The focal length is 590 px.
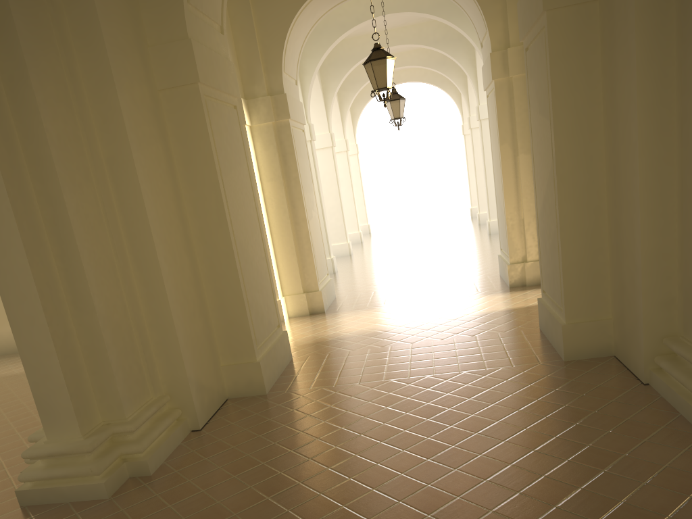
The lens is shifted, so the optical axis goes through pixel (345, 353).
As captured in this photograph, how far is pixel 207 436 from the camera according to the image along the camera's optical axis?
6229 mm

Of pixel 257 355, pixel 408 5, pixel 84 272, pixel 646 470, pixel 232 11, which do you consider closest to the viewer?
pixel 646 470

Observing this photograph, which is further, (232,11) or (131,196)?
(232,11)

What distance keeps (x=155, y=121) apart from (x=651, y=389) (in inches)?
222

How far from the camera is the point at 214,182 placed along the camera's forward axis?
6622mm

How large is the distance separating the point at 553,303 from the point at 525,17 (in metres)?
3.23

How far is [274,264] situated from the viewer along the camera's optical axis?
439 inches

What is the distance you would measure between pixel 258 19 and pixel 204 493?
342 inches

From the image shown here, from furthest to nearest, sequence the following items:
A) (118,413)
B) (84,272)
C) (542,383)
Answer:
1. (542,383)
2. (118,413)
3. (84,272)

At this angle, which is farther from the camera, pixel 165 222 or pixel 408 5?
pixel 408 5

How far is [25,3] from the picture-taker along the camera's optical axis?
4865 mm

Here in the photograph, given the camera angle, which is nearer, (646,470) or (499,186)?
(646,470)

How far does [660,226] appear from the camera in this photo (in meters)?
5.25

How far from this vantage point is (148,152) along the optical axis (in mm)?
5983

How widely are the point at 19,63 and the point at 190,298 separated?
2643mm

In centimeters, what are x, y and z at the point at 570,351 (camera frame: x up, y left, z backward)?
(2, -251, -662)

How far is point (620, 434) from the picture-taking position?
15.7ft

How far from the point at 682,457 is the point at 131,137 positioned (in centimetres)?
549

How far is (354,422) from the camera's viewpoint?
593 cm

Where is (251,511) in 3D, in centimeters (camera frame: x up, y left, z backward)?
(-121, 73, -457)

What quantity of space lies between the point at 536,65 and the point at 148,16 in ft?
13.7

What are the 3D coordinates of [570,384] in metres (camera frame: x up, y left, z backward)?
(-0.31, -2.26, -5.97)

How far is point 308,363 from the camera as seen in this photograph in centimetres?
824
